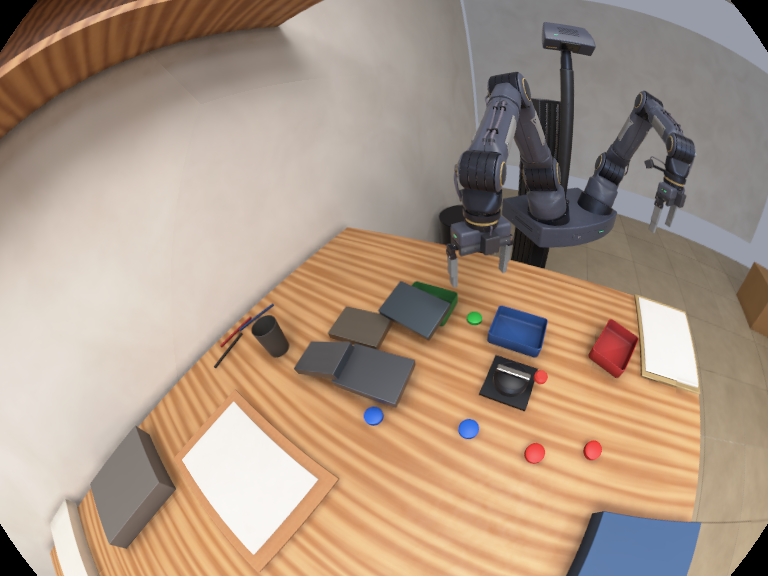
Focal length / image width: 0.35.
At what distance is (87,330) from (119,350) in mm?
113

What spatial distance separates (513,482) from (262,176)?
3.304ft

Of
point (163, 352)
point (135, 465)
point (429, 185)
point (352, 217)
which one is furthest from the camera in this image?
point (429, 185)

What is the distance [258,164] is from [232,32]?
0.459m

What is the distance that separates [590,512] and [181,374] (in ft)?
3.551

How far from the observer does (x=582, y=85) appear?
2175 mm

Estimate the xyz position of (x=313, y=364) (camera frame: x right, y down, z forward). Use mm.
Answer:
(-159, 173, 583)

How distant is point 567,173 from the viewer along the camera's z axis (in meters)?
0.807

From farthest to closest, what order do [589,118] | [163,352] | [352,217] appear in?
[589,118] → [352,217] → [163,352]

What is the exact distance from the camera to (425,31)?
1.166m

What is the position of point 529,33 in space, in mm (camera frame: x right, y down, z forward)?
(1924, -3366, 2075)

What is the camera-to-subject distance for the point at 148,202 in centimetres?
47.8

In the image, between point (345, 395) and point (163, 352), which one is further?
point (163, 352)

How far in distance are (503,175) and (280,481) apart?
0.679 metres

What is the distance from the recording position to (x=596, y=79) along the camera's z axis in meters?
1.991

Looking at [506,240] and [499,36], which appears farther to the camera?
[499,36]

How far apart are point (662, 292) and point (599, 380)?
1.954 meters

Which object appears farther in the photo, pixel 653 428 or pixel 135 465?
pixel 135 465

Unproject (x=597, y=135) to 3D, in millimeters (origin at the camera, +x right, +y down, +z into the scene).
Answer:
(2938, -2099, 2495)

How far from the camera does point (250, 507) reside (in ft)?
1.182

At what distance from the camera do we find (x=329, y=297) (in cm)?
80.8

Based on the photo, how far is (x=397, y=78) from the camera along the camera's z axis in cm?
112.2

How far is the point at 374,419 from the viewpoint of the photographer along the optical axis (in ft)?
1.612
